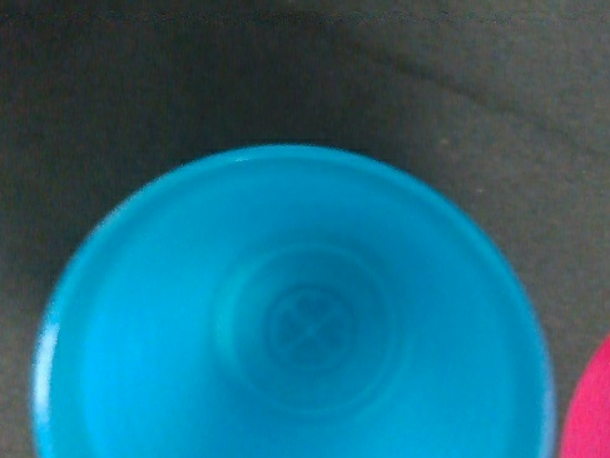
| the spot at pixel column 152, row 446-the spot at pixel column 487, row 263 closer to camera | the spot at pixel column 487, row 263 |
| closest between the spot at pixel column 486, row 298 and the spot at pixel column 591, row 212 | the spot at pixel column 486, row 298 |
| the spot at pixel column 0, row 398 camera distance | 21.8cm |
